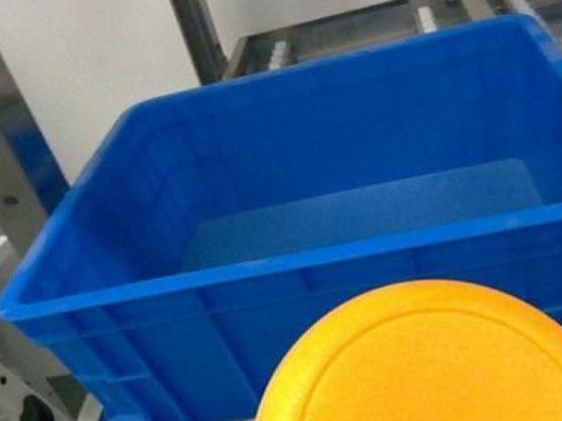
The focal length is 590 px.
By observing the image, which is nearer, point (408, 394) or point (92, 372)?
point (408, 394)

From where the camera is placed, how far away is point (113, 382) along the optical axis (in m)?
0.434

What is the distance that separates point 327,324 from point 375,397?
0.011 meters

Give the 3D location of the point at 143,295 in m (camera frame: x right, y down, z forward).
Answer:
(-0.086, 0.054, 0.374)

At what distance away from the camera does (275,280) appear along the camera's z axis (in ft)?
1.161

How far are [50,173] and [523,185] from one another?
46.3 centimetres

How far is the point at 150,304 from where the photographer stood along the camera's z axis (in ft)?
1.252

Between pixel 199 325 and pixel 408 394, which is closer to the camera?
pixel 408 394

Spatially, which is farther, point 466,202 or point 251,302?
point 466,202

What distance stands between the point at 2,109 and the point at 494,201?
459mm

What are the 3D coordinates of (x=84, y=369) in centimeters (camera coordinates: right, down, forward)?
(-14.4, 11.9, 44.0)

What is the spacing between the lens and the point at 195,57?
1.106 metres

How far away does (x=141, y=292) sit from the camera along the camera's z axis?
37.7 cm

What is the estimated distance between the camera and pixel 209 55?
43.76 inches

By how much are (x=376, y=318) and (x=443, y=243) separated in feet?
0.870

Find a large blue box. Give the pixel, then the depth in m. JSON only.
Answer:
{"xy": [330, 224], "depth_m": 0.643}

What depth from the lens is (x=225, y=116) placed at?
2.119 ft

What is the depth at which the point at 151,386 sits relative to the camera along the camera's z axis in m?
0.437
